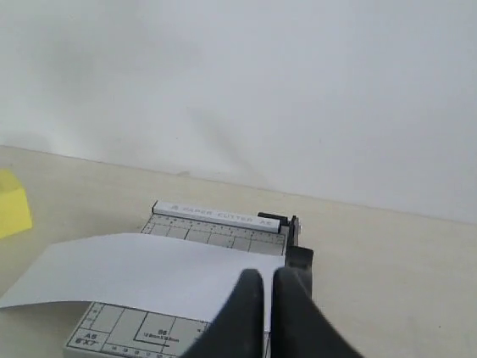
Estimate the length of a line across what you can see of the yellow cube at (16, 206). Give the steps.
Physical span ≈ 6.6 cm
Endpoints: (16, 178), (16, 232)
Apparent span = 232 − 178 = 54 px
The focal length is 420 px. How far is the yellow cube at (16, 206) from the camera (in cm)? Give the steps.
Distance = focal length × physical span / apparent span = 420 × 6.6 / 54 = 51.3 cm
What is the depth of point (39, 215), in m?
0.54
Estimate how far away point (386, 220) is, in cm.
61.0
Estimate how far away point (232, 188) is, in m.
0.64
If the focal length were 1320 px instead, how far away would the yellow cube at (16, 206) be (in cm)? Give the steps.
Distance = focal length × physical span / apparent span = 1320 × 6.6 / 54 = 161.3 cm
